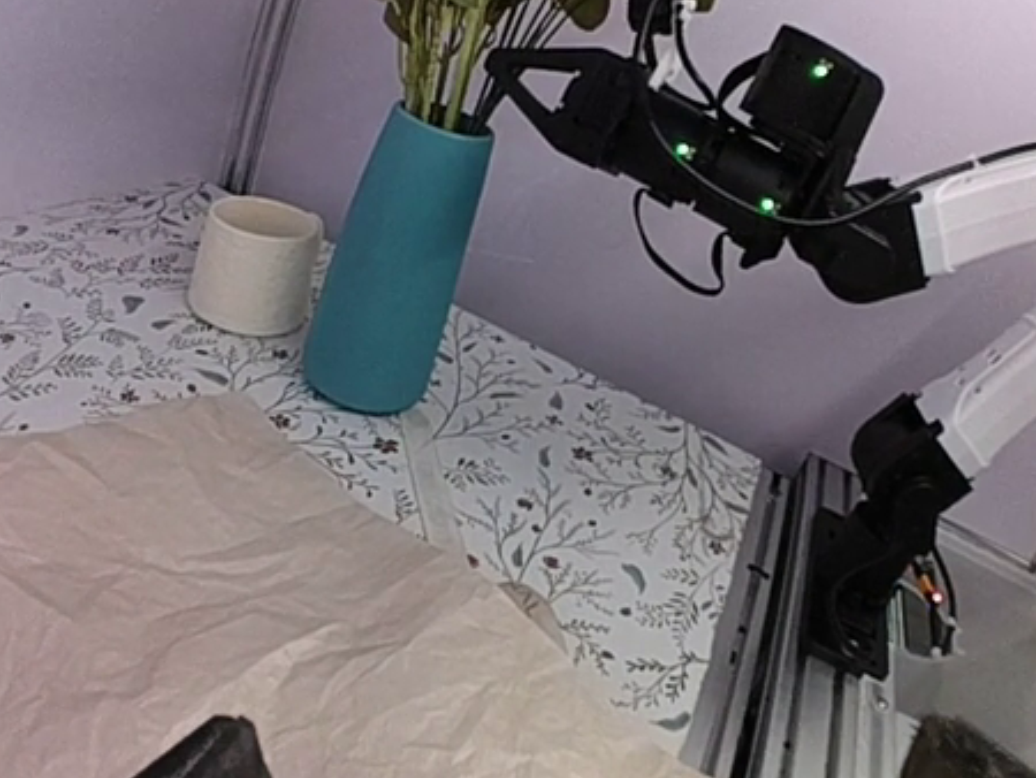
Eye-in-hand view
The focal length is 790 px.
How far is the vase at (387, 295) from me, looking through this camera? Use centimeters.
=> It's 50.9 cm away.
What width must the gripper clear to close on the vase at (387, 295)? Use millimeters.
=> 88 mm wide.
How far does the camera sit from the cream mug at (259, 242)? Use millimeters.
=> It's about 545 mm away.
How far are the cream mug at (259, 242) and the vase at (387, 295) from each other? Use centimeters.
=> About 12.5 cm, straight-line.
